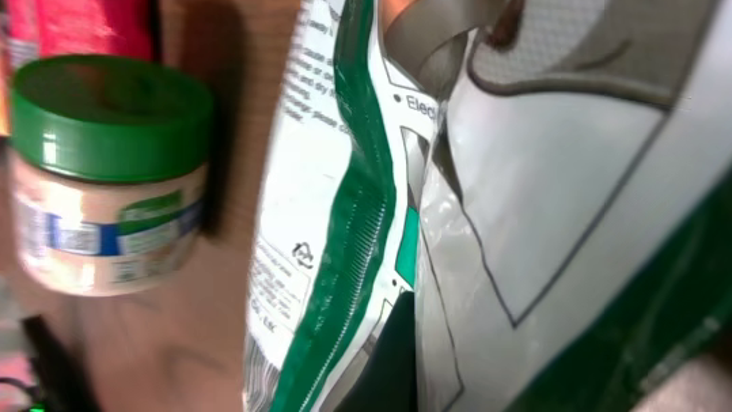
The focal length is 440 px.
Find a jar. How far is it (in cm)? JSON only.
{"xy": [112, 113], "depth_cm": 15.3}
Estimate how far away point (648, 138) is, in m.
0.064
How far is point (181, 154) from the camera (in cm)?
16.7
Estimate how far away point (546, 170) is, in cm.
7.0
